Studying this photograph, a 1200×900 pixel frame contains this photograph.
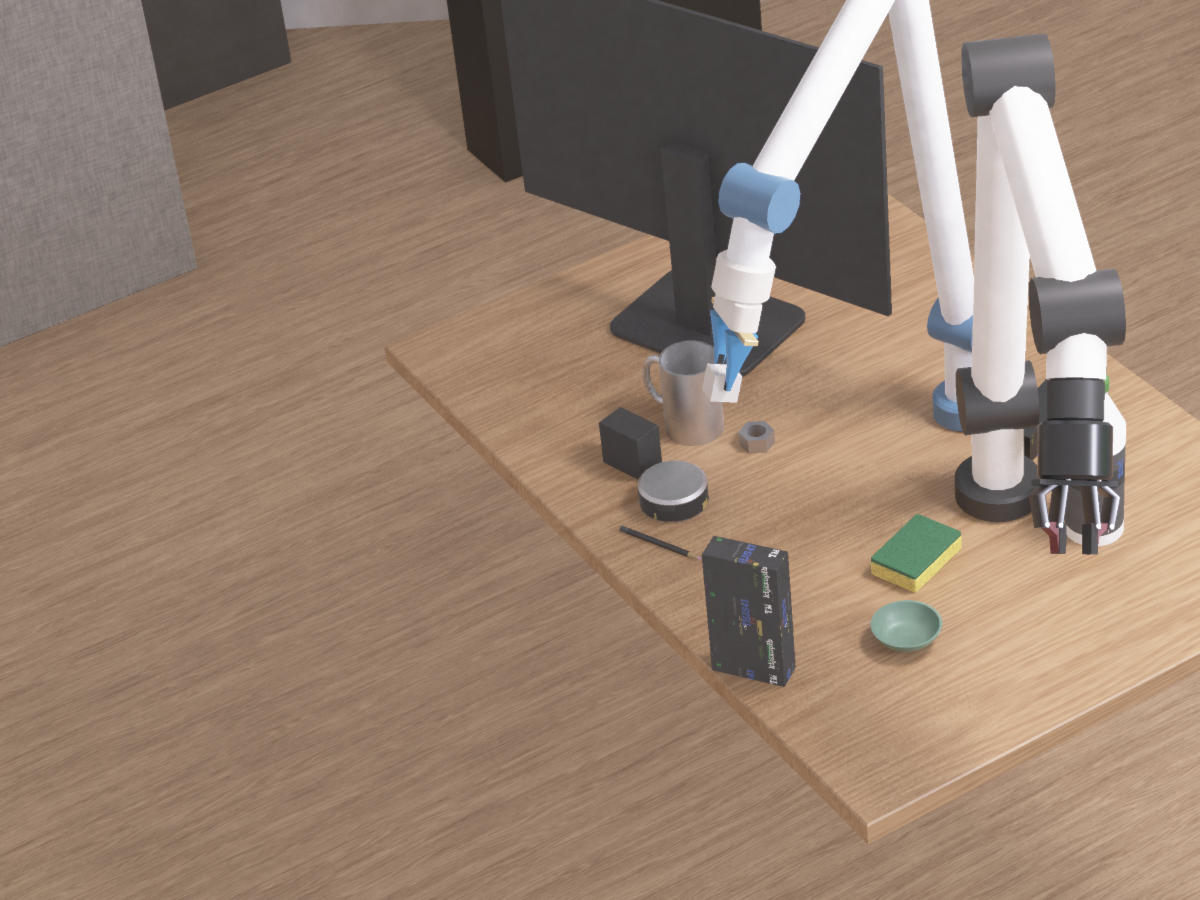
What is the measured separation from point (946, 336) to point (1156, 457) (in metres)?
0.294

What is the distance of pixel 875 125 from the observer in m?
3.520

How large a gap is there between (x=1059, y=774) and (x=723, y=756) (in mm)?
508

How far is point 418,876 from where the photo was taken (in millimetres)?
4402

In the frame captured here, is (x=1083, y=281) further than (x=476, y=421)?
No

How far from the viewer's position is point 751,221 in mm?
3126

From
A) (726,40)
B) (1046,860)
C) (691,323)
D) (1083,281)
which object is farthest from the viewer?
(1046,860)

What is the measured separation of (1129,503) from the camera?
3546mm

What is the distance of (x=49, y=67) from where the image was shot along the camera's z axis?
17.502ft

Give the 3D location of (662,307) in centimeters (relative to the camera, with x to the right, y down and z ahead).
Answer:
(8.3, -18.9, 393.2)

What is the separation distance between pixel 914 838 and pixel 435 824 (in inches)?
28.33

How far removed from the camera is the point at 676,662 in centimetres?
472.1

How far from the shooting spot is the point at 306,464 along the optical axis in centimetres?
521.3

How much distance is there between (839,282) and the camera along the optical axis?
12.157ft

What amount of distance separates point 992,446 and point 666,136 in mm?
603

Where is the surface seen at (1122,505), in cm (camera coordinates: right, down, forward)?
(61.1, 6.5, 347.5)

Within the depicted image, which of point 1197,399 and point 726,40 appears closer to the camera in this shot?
point 726,40

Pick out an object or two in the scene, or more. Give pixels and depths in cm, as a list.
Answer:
- box [629, 442]: 363.5 cm
- mug [685, 393]: 365.9 cm
